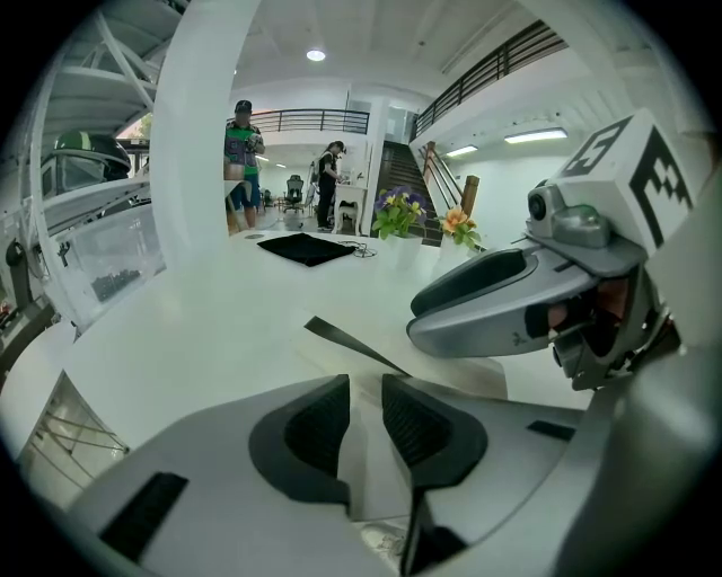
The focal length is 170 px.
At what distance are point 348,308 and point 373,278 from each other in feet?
0.316

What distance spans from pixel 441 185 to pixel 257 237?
3641mm

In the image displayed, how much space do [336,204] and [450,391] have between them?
263.6 centimetres

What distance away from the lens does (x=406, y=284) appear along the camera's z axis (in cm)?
28.4

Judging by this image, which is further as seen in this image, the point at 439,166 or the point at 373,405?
the point at 439,166

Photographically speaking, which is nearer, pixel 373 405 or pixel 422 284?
pixel 373 405

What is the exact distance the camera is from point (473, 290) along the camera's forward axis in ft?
0.393

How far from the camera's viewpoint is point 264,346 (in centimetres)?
14.1

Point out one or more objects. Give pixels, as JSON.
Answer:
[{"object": "case", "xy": [475, 379]}]

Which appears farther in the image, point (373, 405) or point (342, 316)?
point (342, 316)

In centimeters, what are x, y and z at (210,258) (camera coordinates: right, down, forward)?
(-32.0, -6.9, 28.5)

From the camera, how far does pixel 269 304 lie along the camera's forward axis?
0.192 meters

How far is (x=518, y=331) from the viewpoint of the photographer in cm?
6.5

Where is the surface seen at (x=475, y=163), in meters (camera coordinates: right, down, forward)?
(2.603, -2.975, 3.011)

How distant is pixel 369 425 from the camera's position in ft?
0.320

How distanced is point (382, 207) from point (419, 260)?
183 millimetres

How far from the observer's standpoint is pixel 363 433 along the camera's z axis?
9.3cm

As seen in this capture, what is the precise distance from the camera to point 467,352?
3.36 inches
